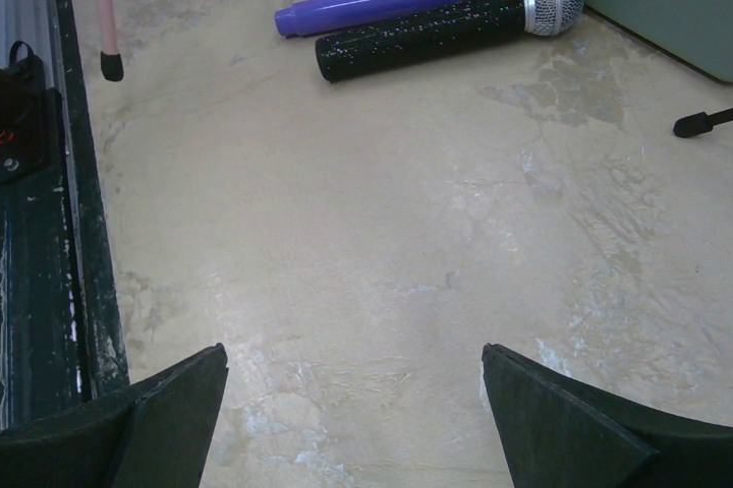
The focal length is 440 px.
How far away from the fingertips is the black microphone, in mm? Return JSON.
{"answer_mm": 340}
